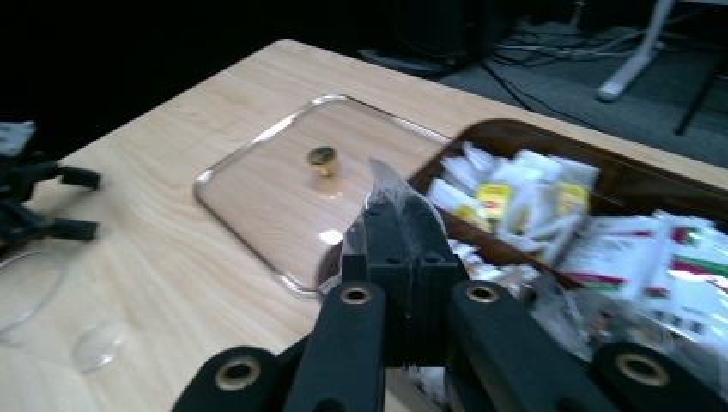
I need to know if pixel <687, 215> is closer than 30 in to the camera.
Yes
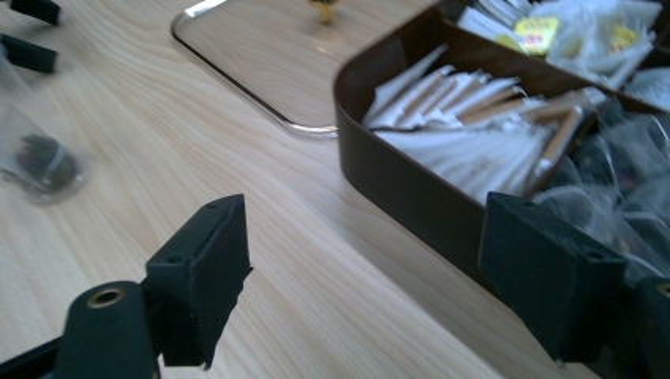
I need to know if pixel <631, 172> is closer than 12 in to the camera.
Yes
